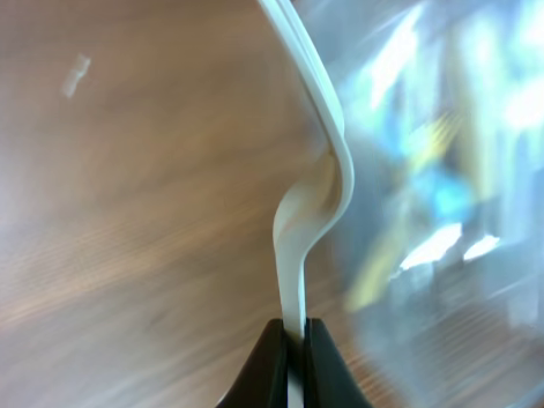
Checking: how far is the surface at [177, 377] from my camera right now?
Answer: Approximately 26.8 centimeters.
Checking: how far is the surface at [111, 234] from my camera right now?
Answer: Approximately 24.2 centimeters.
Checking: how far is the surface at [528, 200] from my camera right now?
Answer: Approximately 35.2 centimeters.
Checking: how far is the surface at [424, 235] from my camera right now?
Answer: Approximately 31.8 centimeters.
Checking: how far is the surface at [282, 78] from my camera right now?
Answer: Approximately 26.0 centimeters.
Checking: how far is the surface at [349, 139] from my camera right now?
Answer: Approximately 28.1 centimeters.
